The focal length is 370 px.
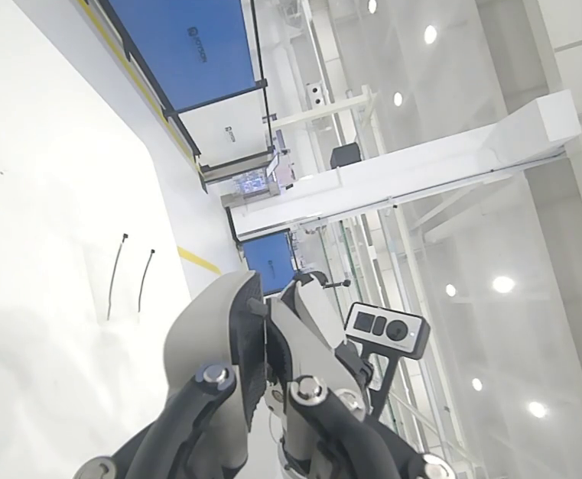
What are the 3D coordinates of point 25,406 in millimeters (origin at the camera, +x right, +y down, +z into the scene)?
(-196, 122, 230)

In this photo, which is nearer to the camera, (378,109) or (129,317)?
(129,317)

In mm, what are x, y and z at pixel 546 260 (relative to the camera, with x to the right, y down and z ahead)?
(2013, 166, 2981)

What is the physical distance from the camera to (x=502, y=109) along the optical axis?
303.8cm

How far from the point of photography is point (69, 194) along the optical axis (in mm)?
393

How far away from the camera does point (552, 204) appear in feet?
9.551

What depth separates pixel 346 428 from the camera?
0.077m

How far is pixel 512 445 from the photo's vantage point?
3.614 metres

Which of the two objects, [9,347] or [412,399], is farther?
[412,399]

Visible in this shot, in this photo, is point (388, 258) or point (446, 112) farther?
point (388, 258)

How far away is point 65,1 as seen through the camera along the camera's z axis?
1737 mm

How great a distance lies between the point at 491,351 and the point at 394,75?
10.558 ft

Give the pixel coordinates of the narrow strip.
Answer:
(144,282)

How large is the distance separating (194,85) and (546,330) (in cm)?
343.6

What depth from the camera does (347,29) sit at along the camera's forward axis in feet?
16.470

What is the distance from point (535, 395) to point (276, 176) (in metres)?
3.223

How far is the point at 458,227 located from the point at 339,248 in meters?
1.779

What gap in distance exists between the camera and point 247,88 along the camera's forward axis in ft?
9.768
